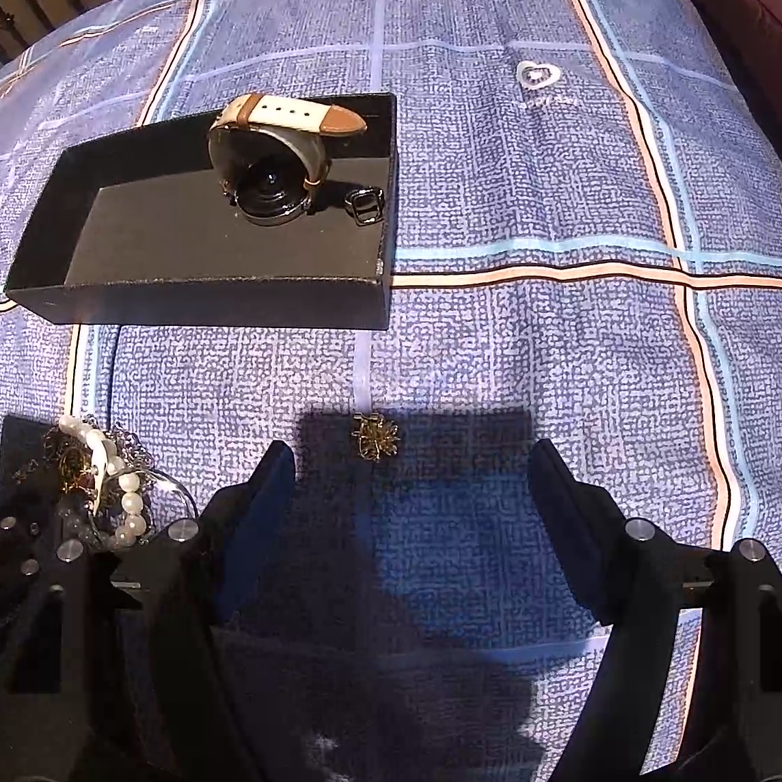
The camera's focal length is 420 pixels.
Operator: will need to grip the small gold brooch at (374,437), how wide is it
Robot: About 0.7 in across.
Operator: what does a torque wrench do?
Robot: it tightens a bolt or nut to a set amount of torque.
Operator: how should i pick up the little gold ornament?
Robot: pinch it gently by its edges so its delicate parts don't bend.
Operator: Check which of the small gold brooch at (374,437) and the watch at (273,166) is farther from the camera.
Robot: Farther: the watch
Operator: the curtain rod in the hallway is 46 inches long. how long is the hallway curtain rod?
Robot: 46 inches
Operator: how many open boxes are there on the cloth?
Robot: just one
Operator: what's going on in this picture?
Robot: a gripper is held over a blue patterned cloth with a small gold ornament between its jaws, a pile of jewelry on the left and an open box with a watch in it.
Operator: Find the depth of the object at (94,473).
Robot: About 5.6 in from the camera.
